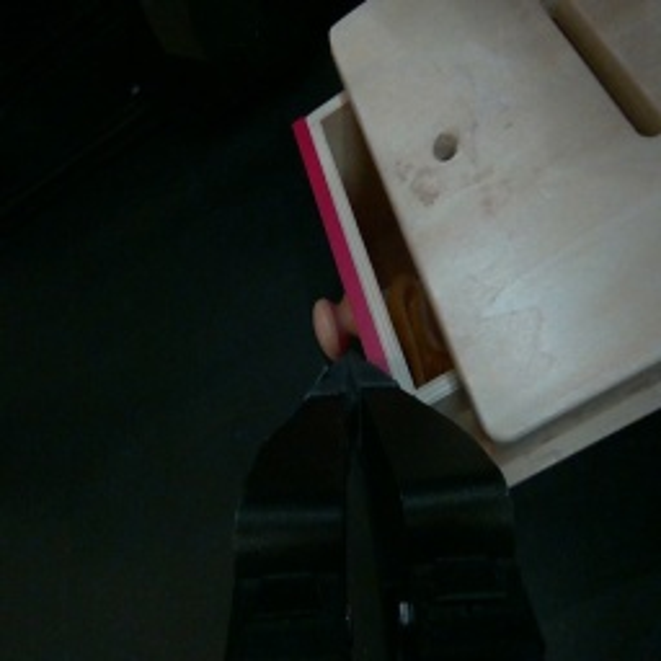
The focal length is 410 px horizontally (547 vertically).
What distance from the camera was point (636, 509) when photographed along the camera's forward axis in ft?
0.62

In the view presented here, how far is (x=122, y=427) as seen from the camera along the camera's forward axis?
29.4cm

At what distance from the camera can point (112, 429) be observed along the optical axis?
296mm

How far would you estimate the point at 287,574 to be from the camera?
71 millimetres

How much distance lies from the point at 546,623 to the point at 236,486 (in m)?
0.18

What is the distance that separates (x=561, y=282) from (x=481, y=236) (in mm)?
26

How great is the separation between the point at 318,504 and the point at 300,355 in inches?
7.62

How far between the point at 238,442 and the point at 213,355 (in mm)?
54

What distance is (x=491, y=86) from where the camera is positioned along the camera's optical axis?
5.75 inches

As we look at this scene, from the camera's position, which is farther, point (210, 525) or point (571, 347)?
point (210, 525)

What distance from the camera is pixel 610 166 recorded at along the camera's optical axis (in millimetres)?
125

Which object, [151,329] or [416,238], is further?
[151,329]

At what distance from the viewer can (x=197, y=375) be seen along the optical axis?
28.7 cm

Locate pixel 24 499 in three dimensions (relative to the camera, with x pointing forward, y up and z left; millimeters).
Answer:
(302, -96, 232)

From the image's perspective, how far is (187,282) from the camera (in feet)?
1.03

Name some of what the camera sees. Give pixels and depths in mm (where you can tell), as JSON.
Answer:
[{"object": "pale cream box", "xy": [515, 182], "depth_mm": 133}, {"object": "round knob", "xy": [331, 326]}]

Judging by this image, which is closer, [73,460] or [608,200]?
[608,200]

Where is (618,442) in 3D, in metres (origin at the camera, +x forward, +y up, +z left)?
(0.198, -0.042, -0.141)
